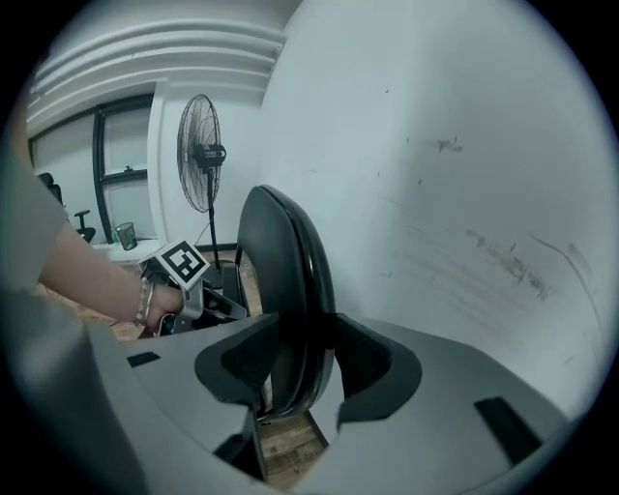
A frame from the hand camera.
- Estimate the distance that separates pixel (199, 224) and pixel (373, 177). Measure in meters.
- 1.715 m.
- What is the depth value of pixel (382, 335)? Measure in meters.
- 0.069 m.
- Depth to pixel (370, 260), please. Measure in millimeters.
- 211 mm.
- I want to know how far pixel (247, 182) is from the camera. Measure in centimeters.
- 134.6 cm.
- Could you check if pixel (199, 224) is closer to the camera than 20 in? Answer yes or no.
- No.
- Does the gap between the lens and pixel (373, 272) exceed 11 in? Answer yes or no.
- No.
